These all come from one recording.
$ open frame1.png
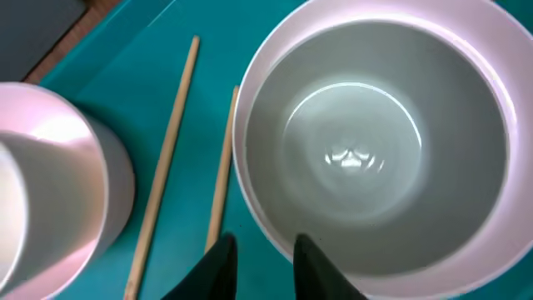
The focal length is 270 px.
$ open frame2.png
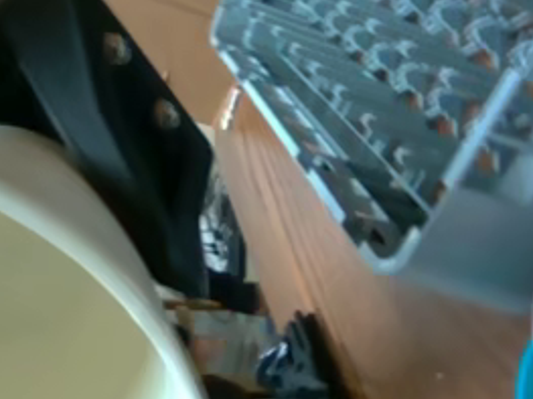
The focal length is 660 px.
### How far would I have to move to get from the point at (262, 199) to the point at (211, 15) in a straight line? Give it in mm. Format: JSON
{"answer_mm": 311}

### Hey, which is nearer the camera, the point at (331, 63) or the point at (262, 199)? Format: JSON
{"answer": "point at (331, 63)"}

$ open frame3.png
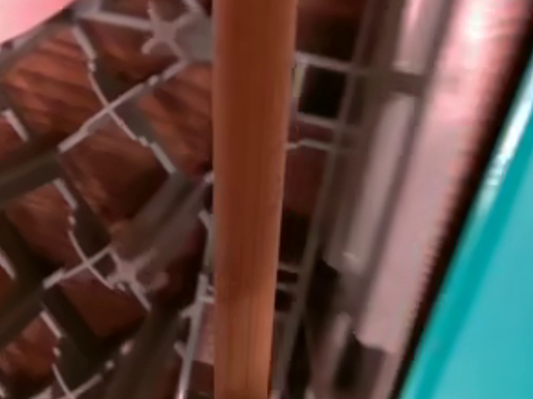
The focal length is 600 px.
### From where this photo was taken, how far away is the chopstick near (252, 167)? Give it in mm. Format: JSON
{"answer_mm": 68}

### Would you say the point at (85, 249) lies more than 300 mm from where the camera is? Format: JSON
{"answer": false}

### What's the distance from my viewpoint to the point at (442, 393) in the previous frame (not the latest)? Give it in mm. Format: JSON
{"answer_mm": 469}

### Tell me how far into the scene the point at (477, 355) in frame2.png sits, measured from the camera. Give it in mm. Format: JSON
{"answer_mm": 453}

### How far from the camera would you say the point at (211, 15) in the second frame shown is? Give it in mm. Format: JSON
{"answer_mm": 935}

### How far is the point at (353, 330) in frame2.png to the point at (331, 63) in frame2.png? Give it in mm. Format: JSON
{"answer_mm": 235}

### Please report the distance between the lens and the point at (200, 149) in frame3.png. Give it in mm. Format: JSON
{"answer_mm": 219}

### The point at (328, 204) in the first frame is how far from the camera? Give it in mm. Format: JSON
{"answer_mm": 170}

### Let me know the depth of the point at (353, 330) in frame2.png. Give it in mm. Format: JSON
{"answer_mm": 572}

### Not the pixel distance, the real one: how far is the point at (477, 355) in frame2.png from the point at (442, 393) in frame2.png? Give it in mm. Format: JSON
{"answer_mm": 39}

